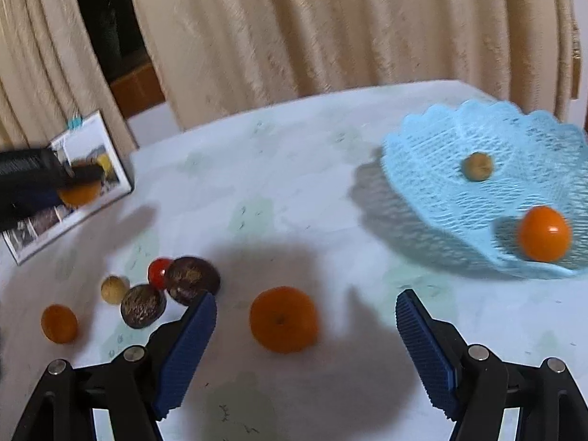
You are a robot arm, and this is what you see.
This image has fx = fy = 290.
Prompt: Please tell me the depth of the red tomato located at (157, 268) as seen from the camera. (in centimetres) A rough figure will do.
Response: It's 22 cm away.

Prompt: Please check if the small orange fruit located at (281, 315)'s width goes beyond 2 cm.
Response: yes

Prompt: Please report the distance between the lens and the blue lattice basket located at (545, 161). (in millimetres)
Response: Around 208 mm.

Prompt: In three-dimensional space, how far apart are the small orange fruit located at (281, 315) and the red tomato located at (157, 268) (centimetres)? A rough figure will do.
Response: ~13 cm

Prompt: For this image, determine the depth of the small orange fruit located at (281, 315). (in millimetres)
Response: It's roughly 150 mm from the lens.

